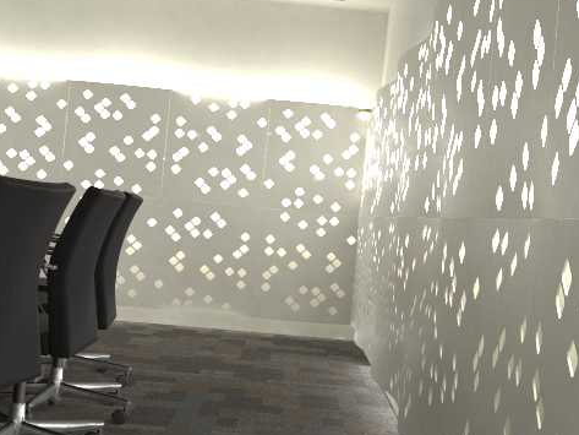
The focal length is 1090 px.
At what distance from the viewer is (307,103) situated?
6475 mm

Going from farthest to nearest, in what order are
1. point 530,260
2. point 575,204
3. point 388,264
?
point 388,264 > point 530,260 > point 575,204

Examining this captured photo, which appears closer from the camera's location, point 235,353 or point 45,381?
point 45,381

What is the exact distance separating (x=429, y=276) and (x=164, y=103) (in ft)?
12.0

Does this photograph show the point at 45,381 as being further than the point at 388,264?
No

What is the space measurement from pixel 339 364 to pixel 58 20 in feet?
9.17

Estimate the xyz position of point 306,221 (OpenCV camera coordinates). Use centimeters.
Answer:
(10, 2, 652)

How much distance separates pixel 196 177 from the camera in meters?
6.49

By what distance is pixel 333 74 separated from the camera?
6.64m

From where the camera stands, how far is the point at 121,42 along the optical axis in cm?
664

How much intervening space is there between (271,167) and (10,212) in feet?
14.2

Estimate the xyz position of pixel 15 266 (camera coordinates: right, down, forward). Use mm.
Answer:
(-571, 102, 2307)

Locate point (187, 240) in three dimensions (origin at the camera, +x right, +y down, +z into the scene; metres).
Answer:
(-0.60, 0.14, 6.50)

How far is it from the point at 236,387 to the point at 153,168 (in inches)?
95.8

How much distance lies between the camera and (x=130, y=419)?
3673 mm

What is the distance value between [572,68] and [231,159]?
4.97 metres

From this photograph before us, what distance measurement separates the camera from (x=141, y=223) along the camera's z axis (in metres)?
6.51

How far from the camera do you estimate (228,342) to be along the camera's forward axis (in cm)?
601

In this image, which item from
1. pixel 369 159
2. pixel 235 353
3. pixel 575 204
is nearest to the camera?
pixel 575 204

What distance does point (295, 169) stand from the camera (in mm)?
6506

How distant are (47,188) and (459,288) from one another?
930 mm

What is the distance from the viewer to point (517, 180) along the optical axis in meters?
2.03

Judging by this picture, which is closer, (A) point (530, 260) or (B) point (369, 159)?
(A) point (530, 260)
